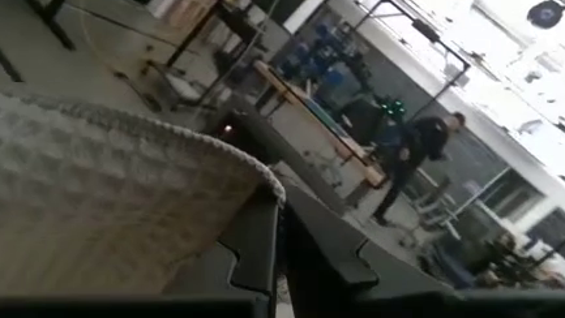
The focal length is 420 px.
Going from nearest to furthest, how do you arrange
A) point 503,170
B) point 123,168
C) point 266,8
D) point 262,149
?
point 123,168 → point 262,149 → point 266,8 → point 503,170

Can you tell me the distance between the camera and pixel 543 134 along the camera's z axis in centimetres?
423.1

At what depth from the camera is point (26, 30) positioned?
2983 millimetres

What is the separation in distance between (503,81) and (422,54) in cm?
80.8

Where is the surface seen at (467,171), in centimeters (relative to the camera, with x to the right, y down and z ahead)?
(176.1, 11.1, 424.5)

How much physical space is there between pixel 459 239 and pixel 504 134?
1.069 meters

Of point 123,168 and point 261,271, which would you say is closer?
point 261,271

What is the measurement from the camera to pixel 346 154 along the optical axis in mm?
3143

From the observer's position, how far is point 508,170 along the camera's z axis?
4145mm

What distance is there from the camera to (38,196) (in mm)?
124

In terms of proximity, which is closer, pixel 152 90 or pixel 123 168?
pixel 123 168

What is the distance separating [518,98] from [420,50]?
103.3 centimetres

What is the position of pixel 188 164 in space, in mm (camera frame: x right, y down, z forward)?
(-26, 2, 118)

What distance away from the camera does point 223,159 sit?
0.116 meters

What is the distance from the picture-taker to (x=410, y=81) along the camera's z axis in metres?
4.248

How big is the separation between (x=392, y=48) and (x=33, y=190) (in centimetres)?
471.9

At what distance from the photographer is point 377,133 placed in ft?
12.638

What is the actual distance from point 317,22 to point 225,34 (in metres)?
1.106

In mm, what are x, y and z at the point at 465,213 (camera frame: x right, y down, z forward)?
(1708, 503, 4197)

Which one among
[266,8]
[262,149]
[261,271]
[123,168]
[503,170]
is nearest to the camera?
[261,271]

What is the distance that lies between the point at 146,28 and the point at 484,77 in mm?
3584

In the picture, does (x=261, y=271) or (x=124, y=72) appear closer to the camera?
(x=261, y=271)

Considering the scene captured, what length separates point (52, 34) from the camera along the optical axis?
126.77 inches
